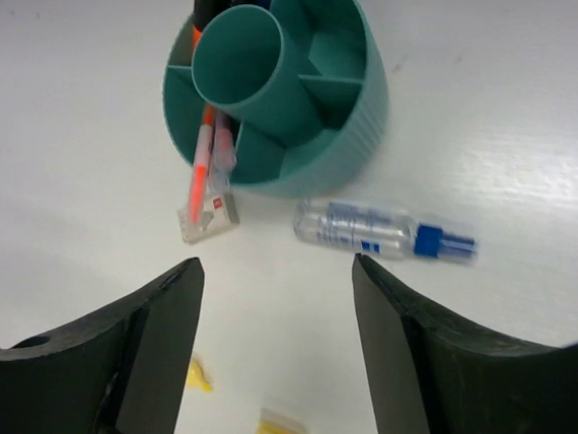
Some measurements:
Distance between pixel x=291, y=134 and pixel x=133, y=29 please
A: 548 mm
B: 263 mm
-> B
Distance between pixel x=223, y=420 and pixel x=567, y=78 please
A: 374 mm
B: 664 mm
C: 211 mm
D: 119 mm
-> A
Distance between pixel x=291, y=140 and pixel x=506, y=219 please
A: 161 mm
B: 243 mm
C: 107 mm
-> A
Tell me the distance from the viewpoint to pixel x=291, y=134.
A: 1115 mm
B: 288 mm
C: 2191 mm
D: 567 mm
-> B
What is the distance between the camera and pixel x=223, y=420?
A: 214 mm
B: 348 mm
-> B
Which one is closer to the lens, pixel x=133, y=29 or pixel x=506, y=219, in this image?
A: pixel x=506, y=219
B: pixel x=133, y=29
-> A
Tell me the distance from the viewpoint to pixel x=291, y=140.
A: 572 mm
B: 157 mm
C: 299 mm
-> C
